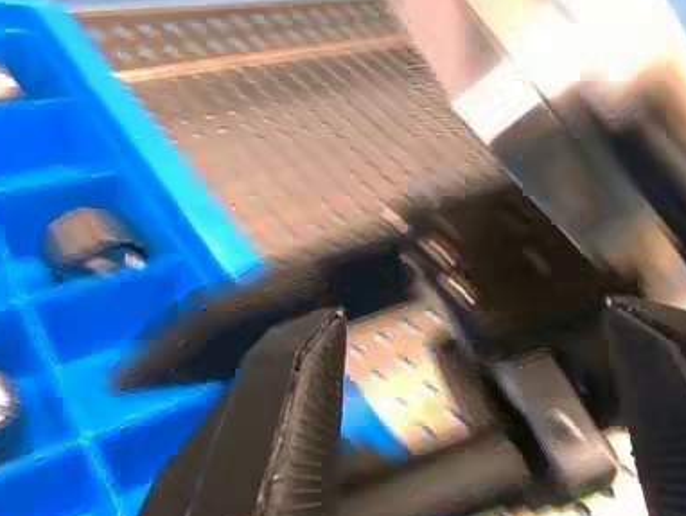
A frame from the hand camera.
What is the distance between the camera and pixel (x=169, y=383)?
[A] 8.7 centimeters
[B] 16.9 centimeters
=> B
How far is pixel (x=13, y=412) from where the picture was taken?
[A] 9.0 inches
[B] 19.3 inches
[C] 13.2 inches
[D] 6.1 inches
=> A
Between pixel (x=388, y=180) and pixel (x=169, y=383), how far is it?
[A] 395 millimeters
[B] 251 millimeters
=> B
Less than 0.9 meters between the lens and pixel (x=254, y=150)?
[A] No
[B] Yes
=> B
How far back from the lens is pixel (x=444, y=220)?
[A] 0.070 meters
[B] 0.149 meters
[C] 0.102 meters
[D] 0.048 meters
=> B
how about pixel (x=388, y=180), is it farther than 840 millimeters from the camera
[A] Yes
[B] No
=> B
